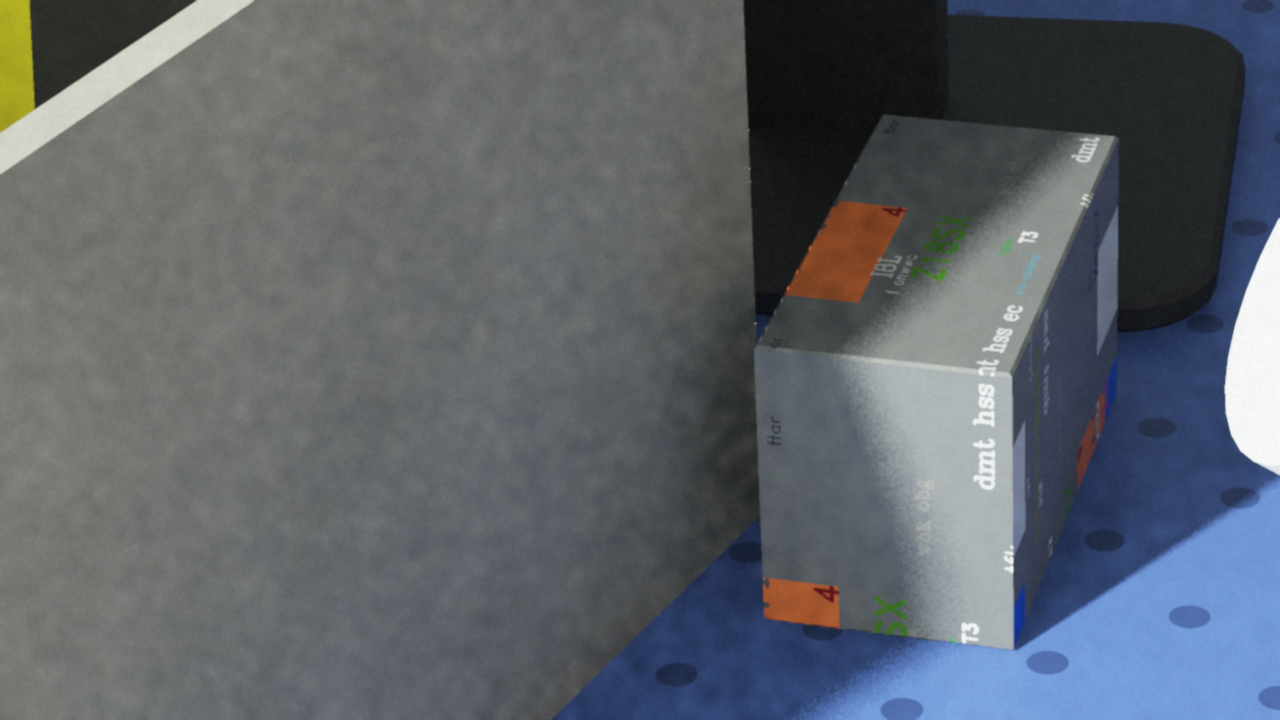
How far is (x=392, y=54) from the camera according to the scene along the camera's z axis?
0.891 metres

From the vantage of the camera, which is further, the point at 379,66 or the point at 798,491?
the point at 798,491

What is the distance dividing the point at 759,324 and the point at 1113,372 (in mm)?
102

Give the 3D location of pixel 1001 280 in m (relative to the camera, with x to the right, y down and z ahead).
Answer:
(0.085, -0.019, 1.030)

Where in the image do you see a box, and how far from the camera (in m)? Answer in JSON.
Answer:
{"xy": [938, 381], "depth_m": 0.999}

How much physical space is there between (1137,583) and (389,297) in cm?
23.2

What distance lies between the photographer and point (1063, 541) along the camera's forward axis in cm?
107.1

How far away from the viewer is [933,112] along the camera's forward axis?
4.049 ft

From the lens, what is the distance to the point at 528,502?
3.224ft

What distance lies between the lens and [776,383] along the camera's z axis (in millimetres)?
1012

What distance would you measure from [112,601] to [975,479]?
0.793 ft

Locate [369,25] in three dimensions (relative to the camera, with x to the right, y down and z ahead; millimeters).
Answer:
(-54, -67, 881)

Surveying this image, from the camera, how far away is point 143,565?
85.4 cm

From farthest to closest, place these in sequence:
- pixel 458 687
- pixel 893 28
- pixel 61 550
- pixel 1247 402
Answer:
pixel 893 28 > pixel 458 687 > pixel 61 550 > pixel 1247 402

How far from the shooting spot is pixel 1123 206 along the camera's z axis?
1.196 meters

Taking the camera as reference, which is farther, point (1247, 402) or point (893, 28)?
point (893, 28)

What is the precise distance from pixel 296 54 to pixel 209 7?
25 mm

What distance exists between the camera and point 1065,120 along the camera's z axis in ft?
4.074
